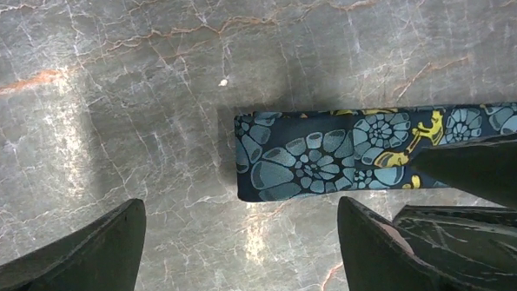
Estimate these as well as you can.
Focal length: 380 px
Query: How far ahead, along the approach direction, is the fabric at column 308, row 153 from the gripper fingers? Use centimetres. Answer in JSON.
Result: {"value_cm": 3.7}
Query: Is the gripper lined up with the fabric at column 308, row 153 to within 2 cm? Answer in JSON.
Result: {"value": false}
